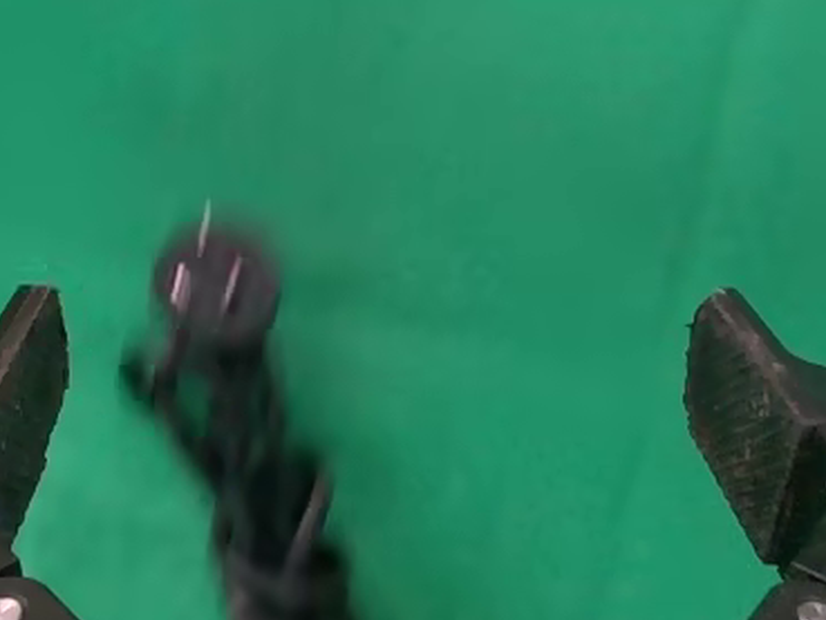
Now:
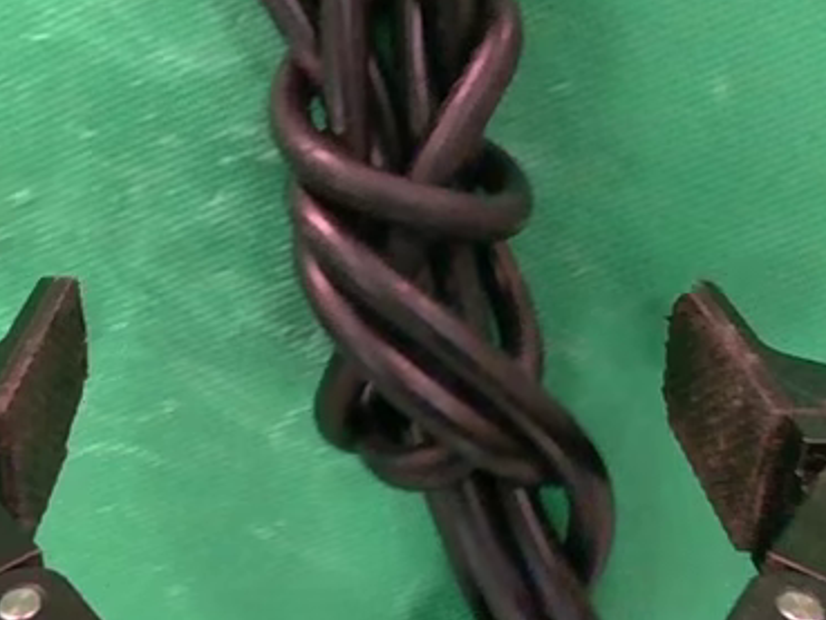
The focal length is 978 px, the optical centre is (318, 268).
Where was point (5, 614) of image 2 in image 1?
on the gripper
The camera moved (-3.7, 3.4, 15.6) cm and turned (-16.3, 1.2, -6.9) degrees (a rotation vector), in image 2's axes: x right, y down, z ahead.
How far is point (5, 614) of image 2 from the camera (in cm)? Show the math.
In image 1: it moves with the camera, so can't triangulate
Depth ≈ 8.6 cm
